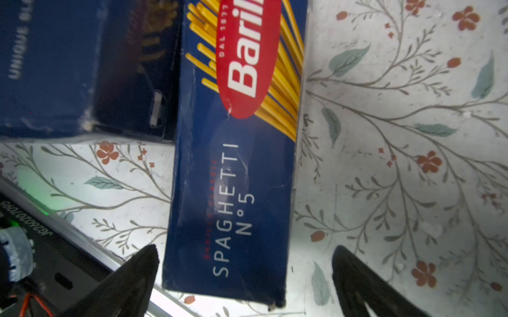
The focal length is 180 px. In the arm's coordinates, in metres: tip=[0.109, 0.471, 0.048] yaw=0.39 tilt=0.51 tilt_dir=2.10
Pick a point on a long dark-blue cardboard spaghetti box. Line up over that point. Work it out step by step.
Long dark-blue cardboard spaghetti box: at (226, 259)
Going straight down, the gripper lands at: (243, 255)
Gap right in the picture: about -0.010 m
Gap up in the picture: about -0.003 m
Picture right, in the arm's axes = (cos(yaw), sin(yaw)) = (cos(0.39), sin(0.39)) = (0.925, 0.380)
Picture up, in the arm's axes = (-sin(yaw), cos(yaw)) = (-0.380, 0.925)
Move = gap right * picture right + gap up * picture up = -0.010 * (0.925, 0.380) + (-0.003) * (-0.380, 0.925) = (-0.008, -0.007) m
Goal = tip + move = (0.109, 0.471) + (-0.008, -0.007) = (0.101, 0.464) m
Distance to move = sqrt((-0.008)^2 + (-0.007)^2) = 0.011 m
Lined up already (within 0.02 m)? 0.011 < 0.02, so yes
